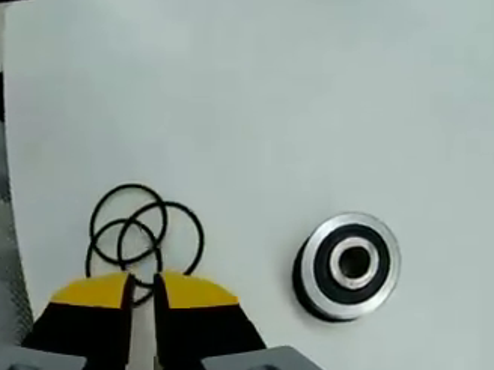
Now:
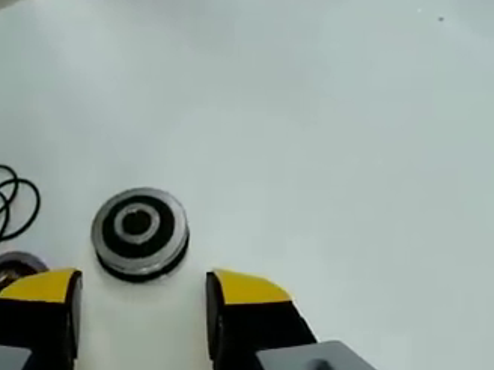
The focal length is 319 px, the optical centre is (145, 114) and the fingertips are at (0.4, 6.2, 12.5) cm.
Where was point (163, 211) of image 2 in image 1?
[378, 243]
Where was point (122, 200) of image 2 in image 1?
[331, 234]
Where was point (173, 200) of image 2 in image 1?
[383, 226]
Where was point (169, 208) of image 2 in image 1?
[382, 237]
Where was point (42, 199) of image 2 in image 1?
[204, 229]
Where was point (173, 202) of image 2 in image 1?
[383, 228]
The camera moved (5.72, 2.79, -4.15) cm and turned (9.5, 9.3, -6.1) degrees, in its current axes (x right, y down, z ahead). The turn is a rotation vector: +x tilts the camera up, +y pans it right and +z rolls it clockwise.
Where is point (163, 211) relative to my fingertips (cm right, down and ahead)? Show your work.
Same point in image 1: (378, 243)
Lens distortion: too large to triangulate
Depth ~ 13.3 cm
Right of the camera ~ 0.8 cm
Down from the camera ~ 4.2 cm
Offset = (right, down, depth) - fingertips = (0.8, 4.2, 13.3) - (0.4, 6.2, 12.5) = (0.4, -2.0, 0.8) cm
Between the fingers? no
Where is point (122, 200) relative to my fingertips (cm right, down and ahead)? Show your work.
Same point in image 1: (331, 234)
Lens distortion: too large to triangulate
Depth ~ 14.2 cm
Right of the camera ~ -1.0 cm
Down from the camera ~ 4.0 cm
Offset = (right, down, depth) - fingertips = (-1.0, 4.0, 14.2) - (0.4, 6.2, 12.5) = (-1.4, -2.2, 1.7) cm
Between the fingers? no
